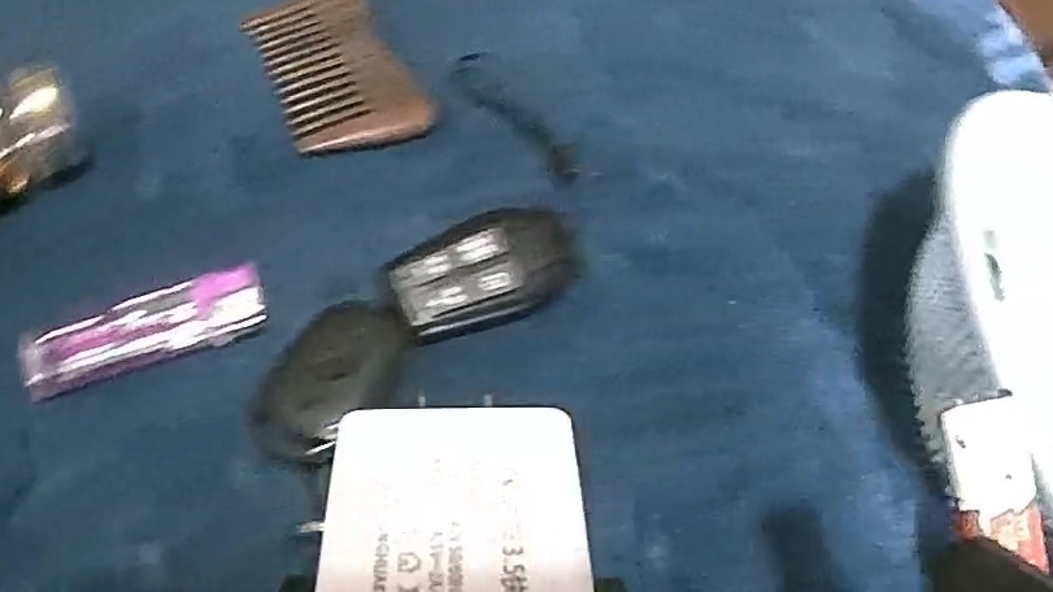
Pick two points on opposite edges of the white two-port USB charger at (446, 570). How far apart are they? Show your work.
Actual span ≈ 3.9 cm
Edges: (316, 570), (592, 570)
Apparent span = 592 - 316 = 276 px
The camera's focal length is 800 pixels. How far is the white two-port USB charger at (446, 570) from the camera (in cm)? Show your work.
Distance = focal length · actual span / apparent span = 800 · 3.9 / 276 = 11.3 cm
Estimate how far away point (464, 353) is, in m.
0.257
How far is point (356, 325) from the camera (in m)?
0.246
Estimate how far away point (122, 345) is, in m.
0.233
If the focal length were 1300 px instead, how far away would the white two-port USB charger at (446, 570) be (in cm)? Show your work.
Distance = focal length · actual span / apparent span = 1300 · 3.9 / 276 = 18.4 cm
